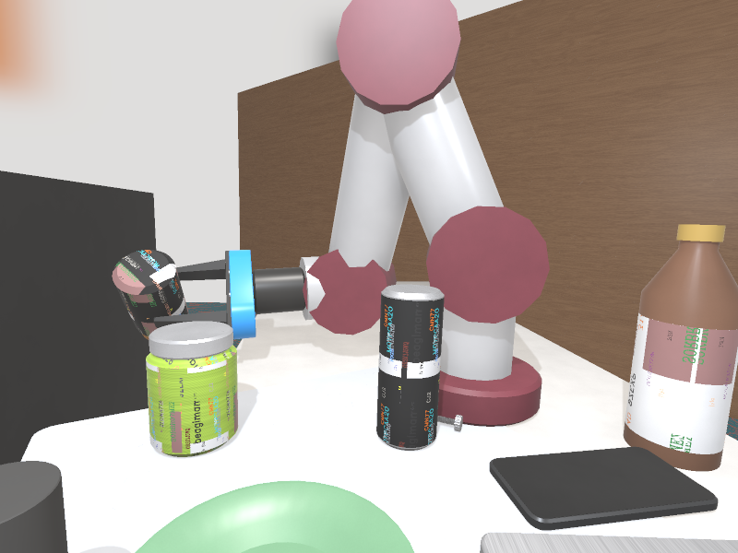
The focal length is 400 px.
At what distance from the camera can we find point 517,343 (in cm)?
65.4

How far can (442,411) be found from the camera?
39.0 centimetres

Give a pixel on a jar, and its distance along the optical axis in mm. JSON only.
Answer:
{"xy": [148, 288], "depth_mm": 432}

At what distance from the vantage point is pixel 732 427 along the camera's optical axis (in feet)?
6.88

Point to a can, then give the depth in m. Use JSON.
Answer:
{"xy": [410, 365], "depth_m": 0.324}

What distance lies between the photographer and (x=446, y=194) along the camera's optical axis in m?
0.39

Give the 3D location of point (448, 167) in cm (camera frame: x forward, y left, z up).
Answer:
(38.0, -7.5, 10.3)

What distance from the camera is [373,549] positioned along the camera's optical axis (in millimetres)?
221

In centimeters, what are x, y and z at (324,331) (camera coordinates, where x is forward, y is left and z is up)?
(69.0, 7.6, -9.4)

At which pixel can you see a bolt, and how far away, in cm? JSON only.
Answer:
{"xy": [452, 421], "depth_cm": 37.3}

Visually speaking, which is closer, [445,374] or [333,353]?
[445,374]

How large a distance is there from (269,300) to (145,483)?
248 millimetres

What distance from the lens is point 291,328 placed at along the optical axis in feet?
2.30

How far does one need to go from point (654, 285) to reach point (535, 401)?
15.0cm

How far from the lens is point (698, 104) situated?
2.18 metres

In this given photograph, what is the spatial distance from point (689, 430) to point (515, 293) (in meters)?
0.17

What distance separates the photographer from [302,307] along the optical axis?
0.53 metres

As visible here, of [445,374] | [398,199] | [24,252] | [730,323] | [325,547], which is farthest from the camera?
[24,252]

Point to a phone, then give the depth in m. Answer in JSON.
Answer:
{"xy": [598, 488], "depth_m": 0.285}

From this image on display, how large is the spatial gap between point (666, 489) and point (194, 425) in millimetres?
348

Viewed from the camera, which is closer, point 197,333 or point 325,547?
point 325,547
